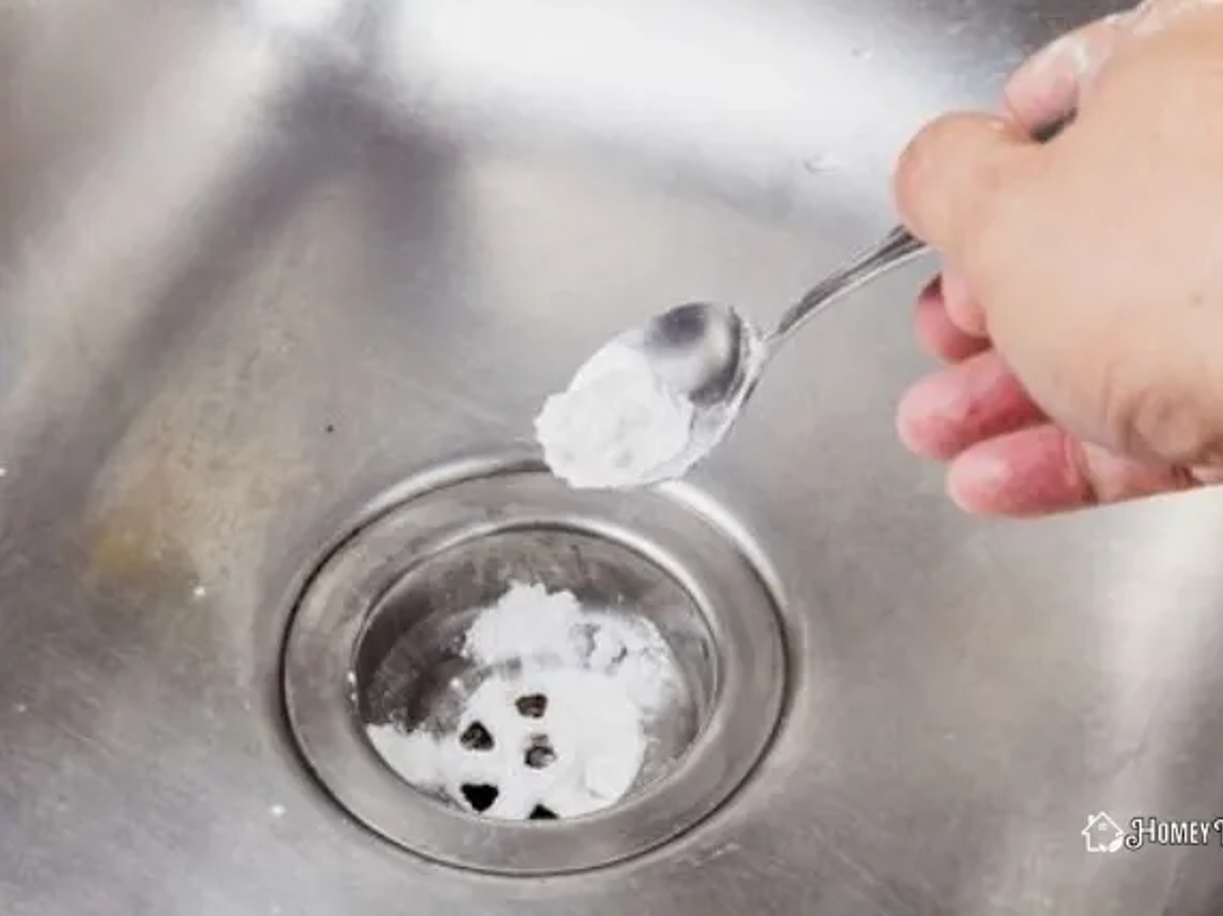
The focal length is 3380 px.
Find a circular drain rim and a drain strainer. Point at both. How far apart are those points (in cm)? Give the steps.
Circular drain rim: at (513, 509), depth: about 77.5 cm
Drain strainer: at (533, 668), depth: about 77.5 cm
Gap across the image: about 3.7 cm
Depth gap = 77.5 - 77.5 = 0.0 cm
Distance = sqrt(gap across the image^2 + depth gap^2) = sqrt(3.7^2 + 0.0^2) = 3.7 cm
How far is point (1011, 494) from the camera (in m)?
0.680
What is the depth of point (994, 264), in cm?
59.4
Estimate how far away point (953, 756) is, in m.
0.734
